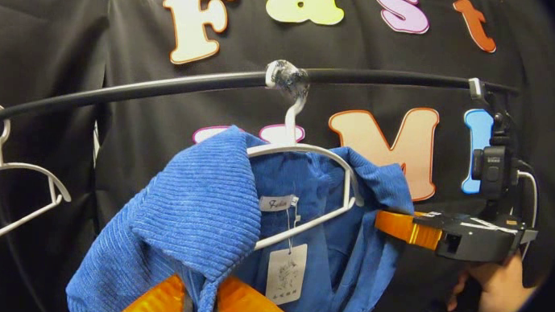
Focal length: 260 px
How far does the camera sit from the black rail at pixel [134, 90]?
Roughly 204mm from the viewpoint.
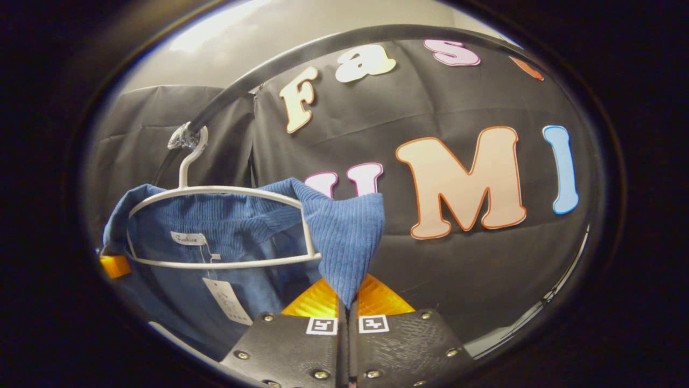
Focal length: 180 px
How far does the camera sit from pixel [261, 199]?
Roughly 157mm from the viewpoint.
